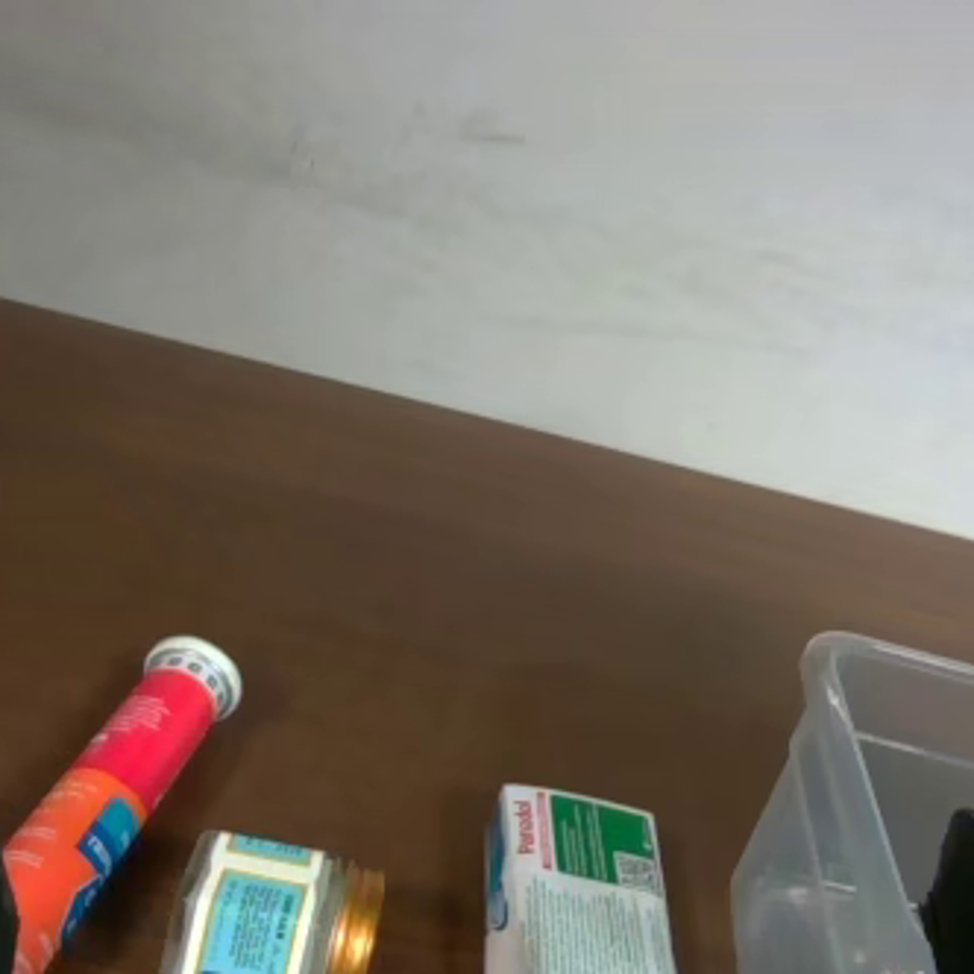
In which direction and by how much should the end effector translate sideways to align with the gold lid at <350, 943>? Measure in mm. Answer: left 32 millimetres
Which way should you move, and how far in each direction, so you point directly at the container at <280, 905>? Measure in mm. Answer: left 50 millimetres; down 118 millimetres
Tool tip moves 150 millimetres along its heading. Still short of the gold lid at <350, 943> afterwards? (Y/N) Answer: N
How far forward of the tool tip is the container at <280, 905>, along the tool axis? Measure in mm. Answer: 102 millimetres
